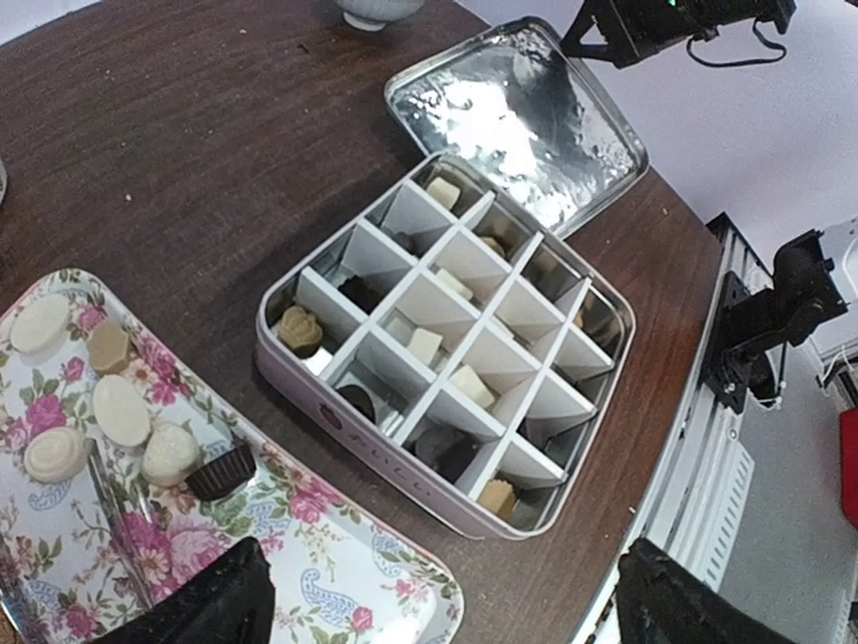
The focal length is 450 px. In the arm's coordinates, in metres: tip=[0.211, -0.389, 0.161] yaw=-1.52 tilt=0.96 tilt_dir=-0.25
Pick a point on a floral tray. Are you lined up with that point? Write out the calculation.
Floral tray: at (353, 584)
Going straight down, the gripper lands at: (338, 554)
Gap right in the picture ≈ 0.009 m
Gap up in the picture ≈ -0.016 m
Picture right, in the arm's axes = (cos(yaw), sin(yaw)) = (cos(-1.52), sin(-1.52)) = (0.051, -0.999)
Picture up, in the arm's axes = (-sin(yaw), cos(yaw)) = (0.999, 0.051)
Move = gap right × picture right + gap up × picture up = 0.009 × (0.051, -0.999) + (-0.016) × (0.999, 0.051) = (-0.016, -0.010) m
Target = tip + move = (0.211, -0.389) + (-0.016, -0.010) = (0.195, -0.399) m
Distance to move = √((-0.016)² + (-0.010)²) = 0.019 m
Lined up (within 0.02 m)? 0.019 < 0.02, so yes
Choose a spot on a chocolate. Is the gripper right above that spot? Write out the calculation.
Chocolate: at (370, 301)
Going straight down, the gripper lands at: (338, 554)
Gap right in the picture ≈ 0.002 m
Gap up in the picture ≈ 0.133 m
Picture right, in the arm's axes = (cos(yaw), sin(yaw)) = (cos(-1.52), sin(-1.52)) = (0.051, -0.999)
Picture up, in the arm's axes = (-sin(yaw), cos(yaw)) = (0.999, 0.051)
Move = gap right × picture right + gap up × picture up = 0.002 × (0.051, -0.999) + 0.133 × (0.999, 0.051) = (0.133, 0.005) m
Target = tip + move = (0.211, -0.389) + (0.133, 0.005) = (0.344, -0.384) m
Distance to move = √(0.133² + 0.005²) = 0.133 m
Lined up (within 0.02 m)? 0.133 ≥ 0.02, so no
